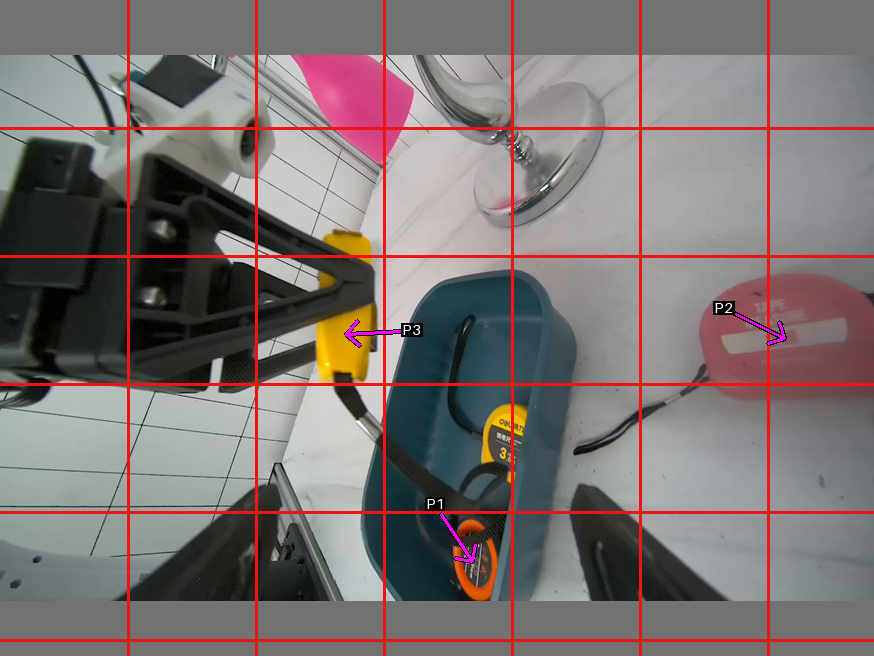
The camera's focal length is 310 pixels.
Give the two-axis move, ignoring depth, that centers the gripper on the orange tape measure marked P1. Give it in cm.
3.3 centimetres right and 15.0 centimetres down should do it.

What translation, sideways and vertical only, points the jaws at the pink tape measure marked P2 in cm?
Move 17.4 centimetres right and 1.7 centimetres up to align with the pink tape measure marked P2.

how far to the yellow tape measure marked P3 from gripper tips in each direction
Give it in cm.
Move 3.5 centimetres left, 2.8 centimetres up and 5.3 centimetres forward.

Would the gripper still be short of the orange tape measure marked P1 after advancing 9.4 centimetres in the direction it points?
no

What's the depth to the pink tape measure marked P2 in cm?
14.9 centimetres from the camera.

